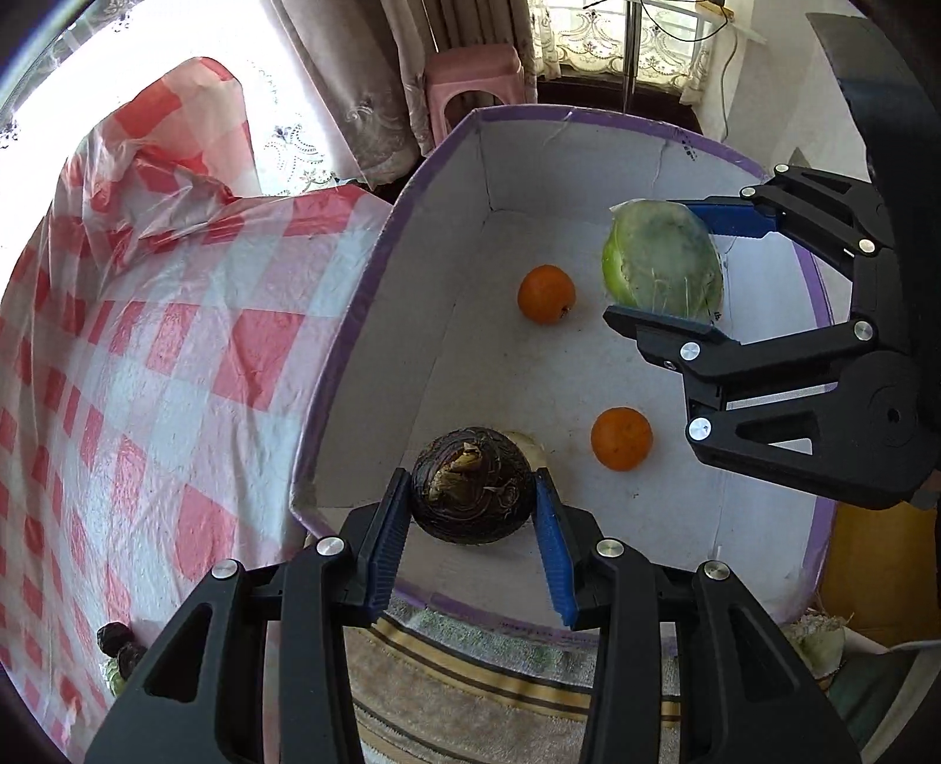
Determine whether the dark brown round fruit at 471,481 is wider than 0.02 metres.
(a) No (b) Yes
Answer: b
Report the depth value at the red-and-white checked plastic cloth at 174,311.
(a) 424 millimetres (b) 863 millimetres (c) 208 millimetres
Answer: c
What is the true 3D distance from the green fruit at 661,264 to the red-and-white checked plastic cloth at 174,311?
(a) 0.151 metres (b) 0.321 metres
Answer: b
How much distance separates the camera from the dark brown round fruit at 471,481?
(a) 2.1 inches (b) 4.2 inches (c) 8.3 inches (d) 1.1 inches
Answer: b
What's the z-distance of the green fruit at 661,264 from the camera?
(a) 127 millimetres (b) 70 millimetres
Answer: a
